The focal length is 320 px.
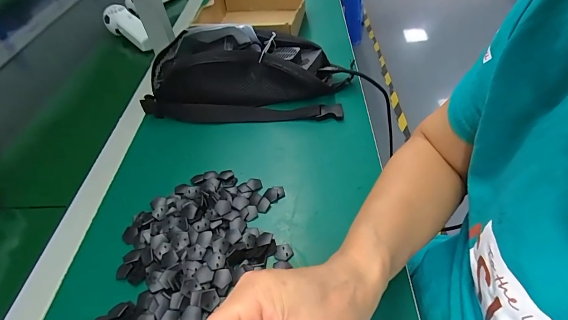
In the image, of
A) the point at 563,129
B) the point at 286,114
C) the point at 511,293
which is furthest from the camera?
the point at 286,114

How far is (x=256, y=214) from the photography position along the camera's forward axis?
0.358 metres

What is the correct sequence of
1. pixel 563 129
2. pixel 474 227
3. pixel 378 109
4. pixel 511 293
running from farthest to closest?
pixel 378 109
pixel 474 227
pixel 511 293
pixel 563 129

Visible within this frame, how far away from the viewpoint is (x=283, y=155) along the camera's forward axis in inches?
16.77

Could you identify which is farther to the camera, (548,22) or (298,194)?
(298,194)

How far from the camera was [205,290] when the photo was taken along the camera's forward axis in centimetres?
29.7

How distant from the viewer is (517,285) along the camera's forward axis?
195 millimetres

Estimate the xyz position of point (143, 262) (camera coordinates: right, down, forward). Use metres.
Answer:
(-0.146, 0.106, 0.329)

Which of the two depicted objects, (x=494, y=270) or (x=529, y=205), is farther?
(x=494, y=270)

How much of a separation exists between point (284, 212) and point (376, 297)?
175mm

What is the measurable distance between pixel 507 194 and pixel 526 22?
10.6 cm

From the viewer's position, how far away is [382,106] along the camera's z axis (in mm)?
542

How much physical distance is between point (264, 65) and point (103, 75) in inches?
20.34

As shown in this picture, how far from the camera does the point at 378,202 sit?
0.261 metres

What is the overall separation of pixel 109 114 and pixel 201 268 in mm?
689

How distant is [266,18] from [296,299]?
761 mm

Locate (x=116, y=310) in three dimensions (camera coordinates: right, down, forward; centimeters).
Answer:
(-15.7, 14.2, 29.7)

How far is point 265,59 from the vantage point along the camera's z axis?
473 mm

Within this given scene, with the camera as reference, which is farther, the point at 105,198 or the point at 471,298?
the point at 105,198

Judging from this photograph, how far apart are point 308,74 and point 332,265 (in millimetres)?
326

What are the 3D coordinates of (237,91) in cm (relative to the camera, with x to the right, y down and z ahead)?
(-6.9, -10.4, 48.4)

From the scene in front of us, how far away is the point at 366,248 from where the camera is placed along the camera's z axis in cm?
21.5

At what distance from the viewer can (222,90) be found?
1.573ft
